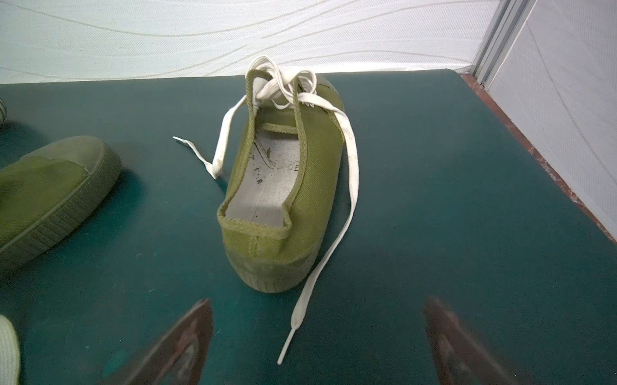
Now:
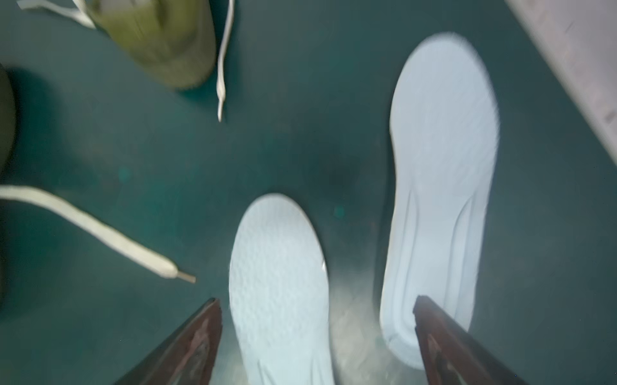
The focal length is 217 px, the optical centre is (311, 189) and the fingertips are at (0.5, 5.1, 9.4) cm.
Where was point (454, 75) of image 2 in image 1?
out of view
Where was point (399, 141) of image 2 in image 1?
out of view
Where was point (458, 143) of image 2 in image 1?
out of view
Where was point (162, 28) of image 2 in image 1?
[279, 252]
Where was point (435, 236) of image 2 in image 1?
out of view
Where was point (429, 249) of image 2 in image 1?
out of view
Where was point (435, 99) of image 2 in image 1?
out of view
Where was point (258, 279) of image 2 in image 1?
out of view
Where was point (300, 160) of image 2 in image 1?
out of view
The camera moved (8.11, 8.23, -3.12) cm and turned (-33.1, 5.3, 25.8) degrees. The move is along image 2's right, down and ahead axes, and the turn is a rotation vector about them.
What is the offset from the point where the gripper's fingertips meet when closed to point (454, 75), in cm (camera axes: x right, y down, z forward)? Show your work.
Match in image 1: out of view, so can't triangulate
Depth ≈ 18.9 cm
Right of the camera ≈ 12.5 cm
Down from the camera ≈ -9.4 cm
From the fingertips = (right, down, depth) − fingertips = (12.5, -9.4, 18.9) − (0.5, 5.1, 9.4) = (12.0, -14.5, 9.5) cm
Is that point where the fingertips would close? no
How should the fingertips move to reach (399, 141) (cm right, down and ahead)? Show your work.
Match in image 1: out of view, so can't triangulate
Depth ≈ 18.4 cm
Right of the camera ≈ 7.5 cm
Down from the camera ≈ -3.9 cm
From the fingertips = (right, down, depth) − fingertips = (7.5, -3.9, 18.4) − (0.5, 5.1, 9.4) = (7.0, -9.0, 9.0) cm
Is that point where the fingertips would close? no
